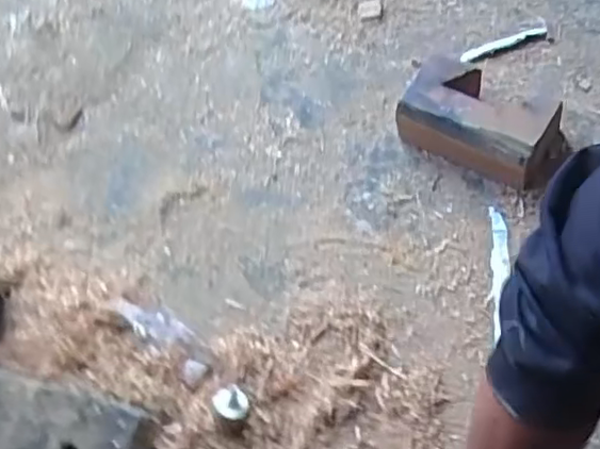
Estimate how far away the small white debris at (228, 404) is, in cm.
66.6
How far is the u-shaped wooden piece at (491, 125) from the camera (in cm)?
82.3
